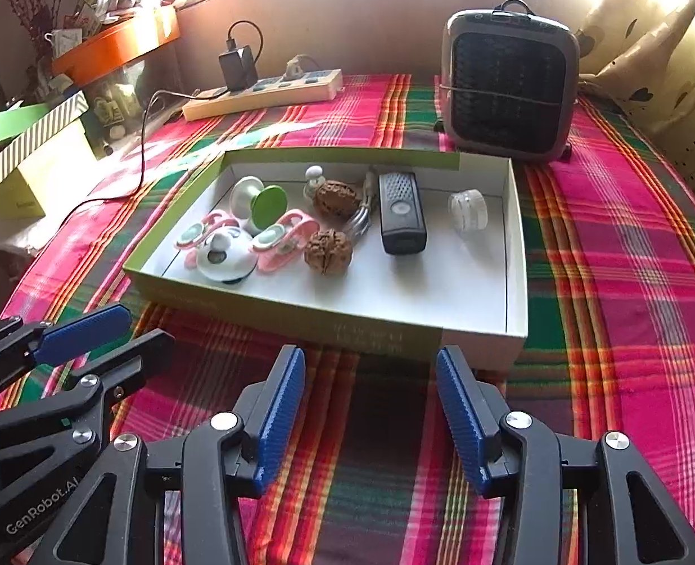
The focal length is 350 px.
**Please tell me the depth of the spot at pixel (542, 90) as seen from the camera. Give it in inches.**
8.2 in

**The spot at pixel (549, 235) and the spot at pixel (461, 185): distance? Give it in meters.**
0.075 m

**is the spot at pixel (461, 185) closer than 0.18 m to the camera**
No

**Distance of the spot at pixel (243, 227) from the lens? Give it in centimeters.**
24.6 cm

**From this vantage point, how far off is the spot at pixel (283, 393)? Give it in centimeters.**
9.5 cm

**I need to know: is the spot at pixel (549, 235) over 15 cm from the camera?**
Yes

